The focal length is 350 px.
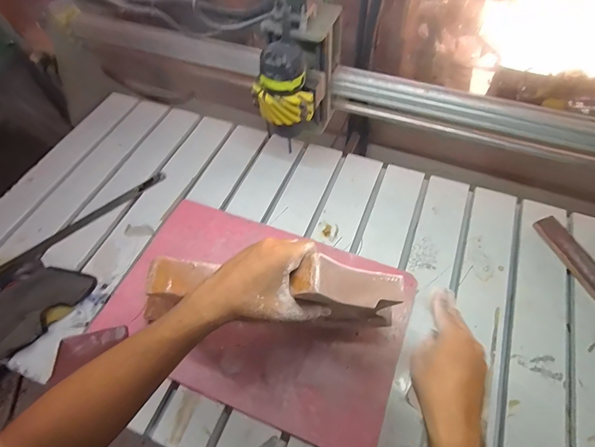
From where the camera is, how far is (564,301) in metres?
0.636

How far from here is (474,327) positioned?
2.038 feet

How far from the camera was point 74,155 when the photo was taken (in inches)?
35.62

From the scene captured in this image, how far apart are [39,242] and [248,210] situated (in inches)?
17.77

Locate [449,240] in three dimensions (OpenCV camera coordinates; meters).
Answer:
(0.319, 0.036, 0.715)

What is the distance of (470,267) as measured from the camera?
68.2cm

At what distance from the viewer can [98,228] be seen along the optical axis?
0.786 m

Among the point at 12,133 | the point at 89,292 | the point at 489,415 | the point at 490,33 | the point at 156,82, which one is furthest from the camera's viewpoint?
the point at 490,33

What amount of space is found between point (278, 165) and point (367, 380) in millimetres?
522

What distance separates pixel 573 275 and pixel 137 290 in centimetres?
85.8

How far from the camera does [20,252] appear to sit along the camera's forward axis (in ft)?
2.475

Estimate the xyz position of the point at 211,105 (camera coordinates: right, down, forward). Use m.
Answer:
(-0.286, -0.394, 1.174)

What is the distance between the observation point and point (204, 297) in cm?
35.9

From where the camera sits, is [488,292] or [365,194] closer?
[488,292]

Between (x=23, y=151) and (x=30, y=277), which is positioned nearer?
(x=30, y=277)

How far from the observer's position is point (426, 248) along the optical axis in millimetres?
711

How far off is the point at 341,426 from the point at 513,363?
12.40 inches

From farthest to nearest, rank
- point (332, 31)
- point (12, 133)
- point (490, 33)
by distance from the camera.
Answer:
point (490, 33) → point (12, 133) → point (332, 31)

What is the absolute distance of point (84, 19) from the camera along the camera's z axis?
2.633ft

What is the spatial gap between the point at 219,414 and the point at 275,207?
0.418 meters

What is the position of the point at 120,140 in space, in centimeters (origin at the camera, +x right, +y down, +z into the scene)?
(-45.9, -21.6, 92.6)

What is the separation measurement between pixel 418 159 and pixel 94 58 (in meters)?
0.901

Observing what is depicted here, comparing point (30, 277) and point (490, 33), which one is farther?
point (490, 33)
